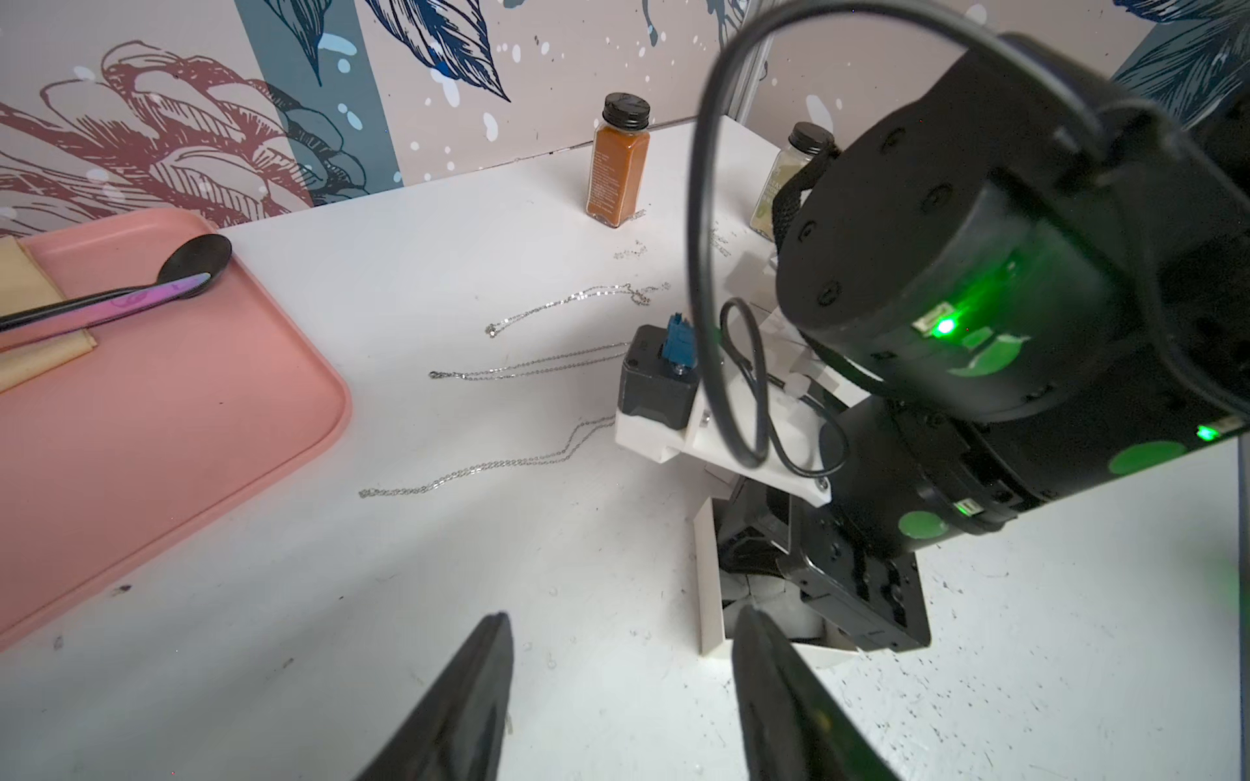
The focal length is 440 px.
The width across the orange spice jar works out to 5 centimeters.
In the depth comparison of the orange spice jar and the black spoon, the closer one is the black spoon.
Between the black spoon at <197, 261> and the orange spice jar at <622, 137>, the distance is 34 centimeters.
